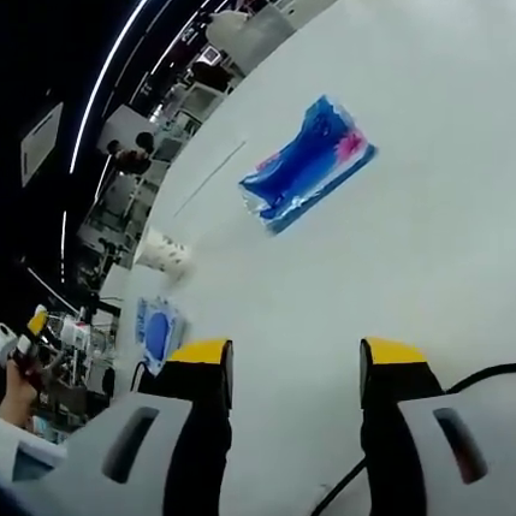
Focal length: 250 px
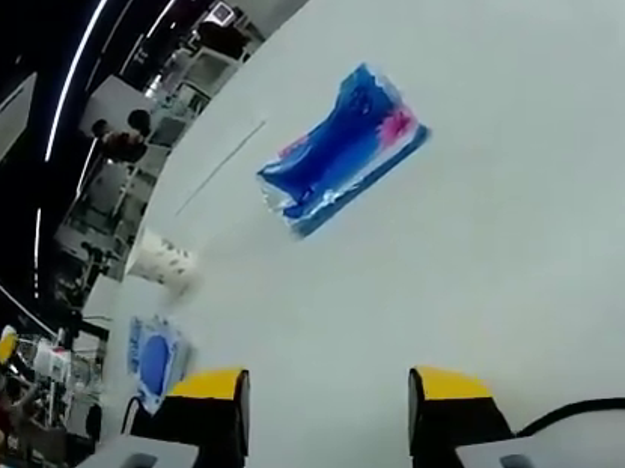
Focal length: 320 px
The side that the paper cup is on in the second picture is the left.
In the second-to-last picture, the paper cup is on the left.
